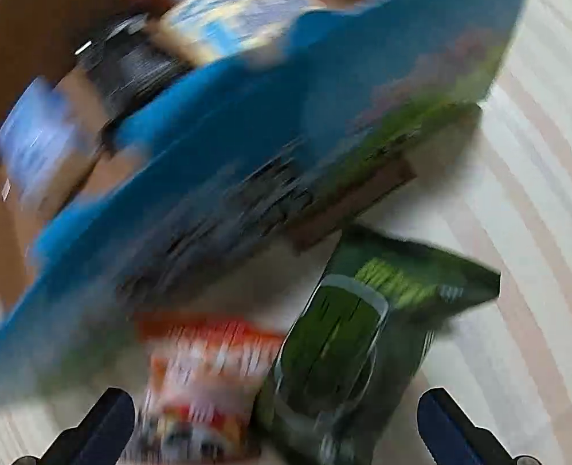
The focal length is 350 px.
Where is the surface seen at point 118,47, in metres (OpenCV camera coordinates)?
(-0.116, -0.138, 0.209)

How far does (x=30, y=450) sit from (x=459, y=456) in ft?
1.17

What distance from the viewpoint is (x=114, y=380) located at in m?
0.20

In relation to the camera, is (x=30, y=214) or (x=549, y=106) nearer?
(x=549, y=106)

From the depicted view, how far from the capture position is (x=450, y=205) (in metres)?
0.16

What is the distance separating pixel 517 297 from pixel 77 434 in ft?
0.63

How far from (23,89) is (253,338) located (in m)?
0.29

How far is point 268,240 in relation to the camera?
17.8 centimetres

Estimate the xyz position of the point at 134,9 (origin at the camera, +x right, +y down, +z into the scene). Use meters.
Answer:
(-0.120, -0.189, 0.229)

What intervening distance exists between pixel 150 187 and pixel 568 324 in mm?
200

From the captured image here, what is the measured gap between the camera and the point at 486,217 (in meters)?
0.16

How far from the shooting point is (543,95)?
0.16 m

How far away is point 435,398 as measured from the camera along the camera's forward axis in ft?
0.29

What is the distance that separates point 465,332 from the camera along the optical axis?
0.500 ft

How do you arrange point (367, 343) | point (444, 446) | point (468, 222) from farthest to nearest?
point (468, 222), point (367, 343), point (444, 446)

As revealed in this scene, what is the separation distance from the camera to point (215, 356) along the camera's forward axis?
0.543ft

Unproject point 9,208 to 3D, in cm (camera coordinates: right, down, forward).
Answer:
(-25.3, -3.3, 25.3)

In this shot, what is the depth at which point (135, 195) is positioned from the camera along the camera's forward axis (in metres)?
0.08

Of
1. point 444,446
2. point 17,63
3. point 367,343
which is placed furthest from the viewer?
point 17,63

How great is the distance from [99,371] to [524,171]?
289 mm

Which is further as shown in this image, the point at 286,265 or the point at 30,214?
the point at 30,214

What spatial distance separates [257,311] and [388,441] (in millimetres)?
97

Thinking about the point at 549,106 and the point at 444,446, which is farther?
the point at 549,106
